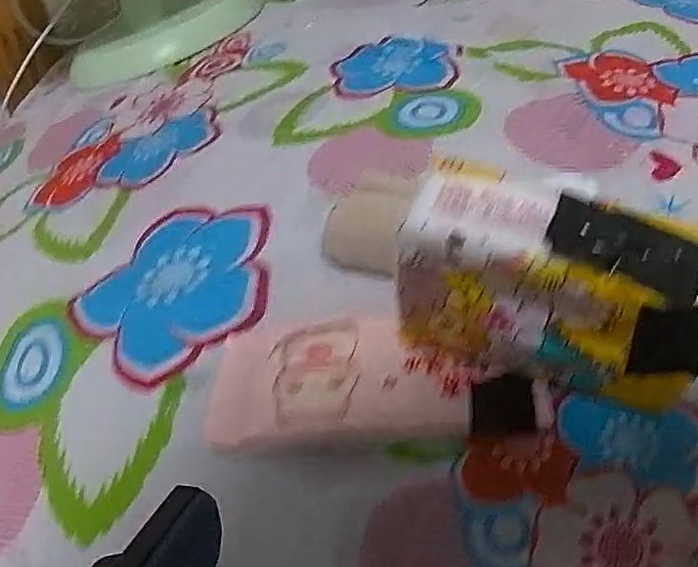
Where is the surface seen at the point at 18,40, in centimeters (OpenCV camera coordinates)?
(-34.4, -24.3, 50.7)

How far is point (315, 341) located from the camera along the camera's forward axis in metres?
0.17

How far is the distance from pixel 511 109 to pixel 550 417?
0.17 meters

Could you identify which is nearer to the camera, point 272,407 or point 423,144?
point 272,407

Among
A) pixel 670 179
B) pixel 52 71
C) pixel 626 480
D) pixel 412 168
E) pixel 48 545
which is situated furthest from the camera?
pixel 52 71

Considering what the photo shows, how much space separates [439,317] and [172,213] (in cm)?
15.8

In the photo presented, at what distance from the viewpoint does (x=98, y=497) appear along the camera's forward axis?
161mm

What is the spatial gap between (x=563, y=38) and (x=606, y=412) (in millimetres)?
249

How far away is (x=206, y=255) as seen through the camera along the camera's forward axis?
22.9 cm

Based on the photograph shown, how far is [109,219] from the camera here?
0.27 m

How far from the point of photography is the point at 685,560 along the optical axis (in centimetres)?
11.0

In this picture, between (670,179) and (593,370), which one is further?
(670,179)

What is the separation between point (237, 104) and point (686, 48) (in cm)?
25.6

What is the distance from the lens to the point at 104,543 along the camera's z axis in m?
0.15

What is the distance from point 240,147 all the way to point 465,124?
108mm

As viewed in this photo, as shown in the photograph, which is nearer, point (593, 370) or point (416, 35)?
point (593, 370)

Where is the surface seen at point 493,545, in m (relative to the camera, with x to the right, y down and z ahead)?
(0.032, 0.060, 0.126)

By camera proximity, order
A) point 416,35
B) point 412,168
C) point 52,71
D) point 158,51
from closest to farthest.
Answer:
point 412,168 → point 416,35 → point 158,51 → point 52,71

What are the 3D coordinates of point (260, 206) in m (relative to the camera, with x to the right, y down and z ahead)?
(-0.037, -0.031, 0.244)

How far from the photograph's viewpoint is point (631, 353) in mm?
123

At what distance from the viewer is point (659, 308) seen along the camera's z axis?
108mm

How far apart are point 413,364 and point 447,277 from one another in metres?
0.04

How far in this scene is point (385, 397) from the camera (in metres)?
0.15
